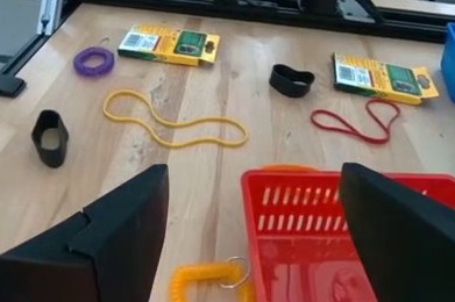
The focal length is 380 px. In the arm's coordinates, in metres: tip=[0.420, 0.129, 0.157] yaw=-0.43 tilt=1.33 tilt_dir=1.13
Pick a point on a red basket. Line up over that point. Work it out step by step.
Red basket: pixel (312, 285)
Going straight down, the gripper lands: below the image
Error right in the image ≈ 0.060 m
Error up in the image ≈ 0.061 m
Image right, in the arm's axes = (cos(yaw), sin(yaw)) = (cos(-0.43), sin(-0.43)) = (0.909, -0.417)
Image up, in the arm's axes = (-sin(yaw), cos(yaw)) = (0.417, 0.909)
Move = error right × image right + error up × image up = 0.060 × (0.909, -0.417) + 0.061 × (0.417, 0.909) = (0.080, 0.030) m
Goal = tip + move = (0.420, 0.129) + (0.080, 0.030) = (0.500, 0.159) m
Length of the move = √(0.080² + 0.030²) = 0.085 m
Lined up before moving (within 0.02 m)? 0.085 ≥ 0.02, so no
